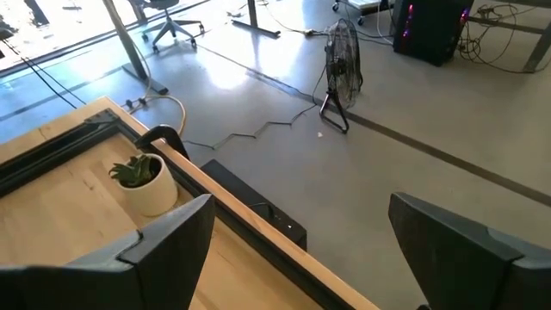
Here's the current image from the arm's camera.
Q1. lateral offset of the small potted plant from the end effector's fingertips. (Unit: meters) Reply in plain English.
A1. The off-center distance of the small potted plant from the gripper centerline is 0.221 m to the left.

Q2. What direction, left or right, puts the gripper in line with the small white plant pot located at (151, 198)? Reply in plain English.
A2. In this image, the small white plant pot sits on the gripper's left.

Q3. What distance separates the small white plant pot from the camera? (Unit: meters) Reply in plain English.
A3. The depth at the small white plant pot is 0.433 m.

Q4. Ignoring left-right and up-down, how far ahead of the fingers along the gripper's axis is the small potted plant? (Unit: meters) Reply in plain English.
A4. The gripper's remaining advance to be level with the small potted plant is 0.296 m.

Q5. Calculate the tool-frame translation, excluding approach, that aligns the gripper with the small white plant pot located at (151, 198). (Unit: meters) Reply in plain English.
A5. The alignment correction needed for the small white plant pot located at (151, 198) in gripper coordinates is 0.212 m to the left and 0.160 m down.

